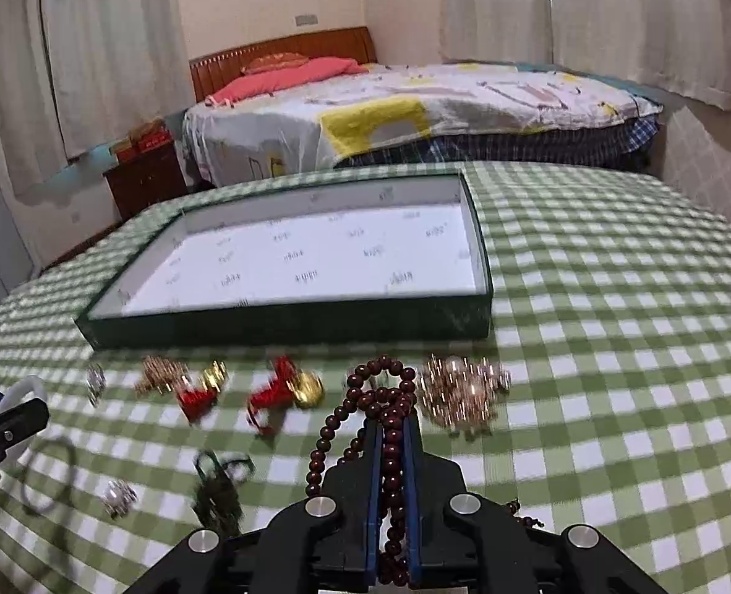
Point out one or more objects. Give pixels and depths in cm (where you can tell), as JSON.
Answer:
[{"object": "dark red bead strand", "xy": [382, 403]}, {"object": "pearl brooch", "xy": [119, 495], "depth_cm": 15.8}, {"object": "bed", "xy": [419, 109], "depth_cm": 66.9}]

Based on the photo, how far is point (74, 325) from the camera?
32.8cm

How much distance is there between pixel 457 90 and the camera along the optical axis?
0.808 meters

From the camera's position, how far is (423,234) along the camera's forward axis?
33.1 cm

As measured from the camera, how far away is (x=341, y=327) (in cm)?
22.5

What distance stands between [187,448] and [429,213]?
29.4cm

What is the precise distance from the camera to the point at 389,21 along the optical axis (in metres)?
2.295

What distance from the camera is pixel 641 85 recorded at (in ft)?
3.495

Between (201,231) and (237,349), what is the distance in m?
0.250

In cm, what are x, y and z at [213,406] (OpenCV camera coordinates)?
(-9.2, 6.3, 20.8)

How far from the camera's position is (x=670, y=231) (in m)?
0.300

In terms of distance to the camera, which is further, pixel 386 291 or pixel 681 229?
pixel 681 229

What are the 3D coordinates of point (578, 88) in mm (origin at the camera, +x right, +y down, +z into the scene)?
(743, -783, 1069)

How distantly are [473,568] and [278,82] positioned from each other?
7.662ft

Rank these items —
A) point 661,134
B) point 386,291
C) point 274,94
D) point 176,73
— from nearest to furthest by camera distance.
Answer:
point 386,291 → point 661,134 → point 274,94 → point 176,73

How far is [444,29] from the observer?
1.843 m

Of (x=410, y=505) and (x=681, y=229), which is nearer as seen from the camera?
(x=410, y=505)

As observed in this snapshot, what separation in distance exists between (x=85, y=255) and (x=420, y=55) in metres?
2.497
